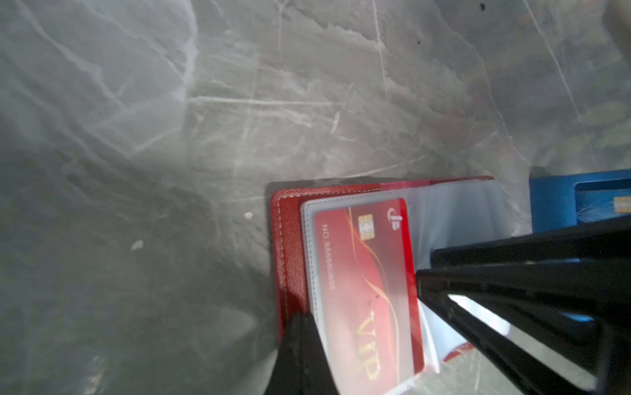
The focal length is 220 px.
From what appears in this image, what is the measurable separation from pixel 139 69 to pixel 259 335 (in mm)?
105

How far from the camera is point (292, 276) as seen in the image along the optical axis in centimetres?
9.4

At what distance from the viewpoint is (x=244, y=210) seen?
0.091 meters

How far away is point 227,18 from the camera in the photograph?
3.58 inches

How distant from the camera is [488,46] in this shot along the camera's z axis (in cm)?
16.7

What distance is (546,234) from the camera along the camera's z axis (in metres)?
0.099

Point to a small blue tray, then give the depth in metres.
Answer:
(553, 205), 0.176 metres

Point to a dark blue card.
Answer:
(607,201)

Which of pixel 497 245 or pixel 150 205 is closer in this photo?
pixel 150 205

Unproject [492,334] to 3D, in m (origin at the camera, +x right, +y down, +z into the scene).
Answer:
(0.083, 0.056, 0.097)

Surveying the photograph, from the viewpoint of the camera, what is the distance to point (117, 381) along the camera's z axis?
7.3 cm

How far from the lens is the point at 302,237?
96mm

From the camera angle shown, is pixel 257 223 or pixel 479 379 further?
pixel 479 379

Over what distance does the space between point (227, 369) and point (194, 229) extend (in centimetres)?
5.3

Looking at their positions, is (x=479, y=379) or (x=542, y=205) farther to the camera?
(x=542, y=205)

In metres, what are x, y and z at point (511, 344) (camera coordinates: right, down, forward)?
(0.087, 0.057, 0.092)

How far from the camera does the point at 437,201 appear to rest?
131 millimetres

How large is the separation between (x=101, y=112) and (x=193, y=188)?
0.119 feet

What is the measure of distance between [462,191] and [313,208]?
107mm
